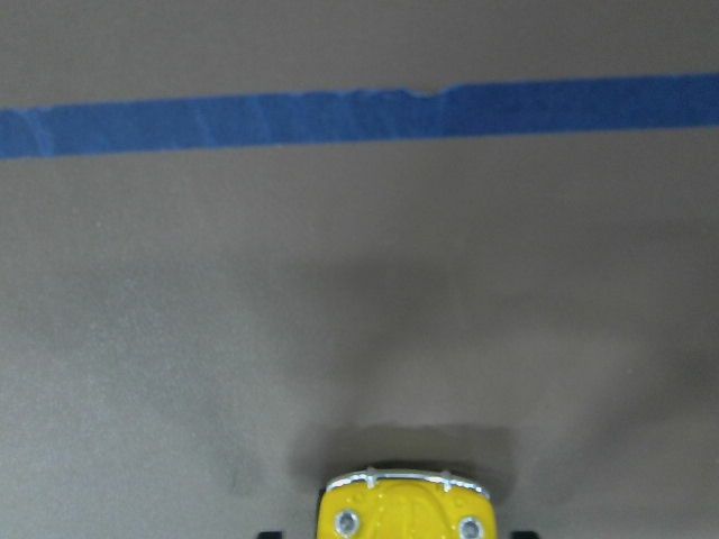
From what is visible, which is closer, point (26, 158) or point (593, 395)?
point (26, 158)

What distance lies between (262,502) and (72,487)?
0.190 feet

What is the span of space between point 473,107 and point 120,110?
7.1cm

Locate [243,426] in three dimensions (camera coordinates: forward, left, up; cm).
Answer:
(14.5, 3.2, -4.3)

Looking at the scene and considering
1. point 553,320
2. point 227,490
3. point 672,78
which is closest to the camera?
point 672,78

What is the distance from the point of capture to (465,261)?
119mm

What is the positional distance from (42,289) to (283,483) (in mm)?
85

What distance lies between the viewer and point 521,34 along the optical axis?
97 millimetres

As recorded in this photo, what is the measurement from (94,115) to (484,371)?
0.351 feet

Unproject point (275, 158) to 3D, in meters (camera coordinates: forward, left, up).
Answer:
(0.110, 0.018, 0.024)

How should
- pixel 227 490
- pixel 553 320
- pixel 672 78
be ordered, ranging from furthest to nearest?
pixel 227 490 > pixel 553 320 > pixel 672 78

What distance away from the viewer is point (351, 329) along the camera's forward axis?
129 mm

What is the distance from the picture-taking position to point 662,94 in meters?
0.101

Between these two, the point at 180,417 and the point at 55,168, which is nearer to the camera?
the point at 55,168

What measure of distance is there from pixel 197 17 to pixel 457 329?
8.8cm

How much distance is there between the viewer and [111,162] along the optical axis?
0.111 metres

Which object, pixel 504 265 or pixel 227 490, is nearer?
pixel 504 265

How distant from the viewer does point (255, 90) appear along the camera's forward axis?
0.339 ft

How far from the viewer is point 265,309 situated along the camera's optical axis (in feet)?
0.416

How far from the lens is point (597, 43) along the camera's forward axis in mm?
97

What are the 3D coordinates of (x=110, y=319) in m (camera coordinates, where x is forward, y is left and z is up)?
(0.130, 0.062, -0.012)

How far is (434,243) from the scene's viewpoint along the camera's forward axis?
117 mm

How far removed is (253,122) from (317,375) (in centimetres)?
6.5
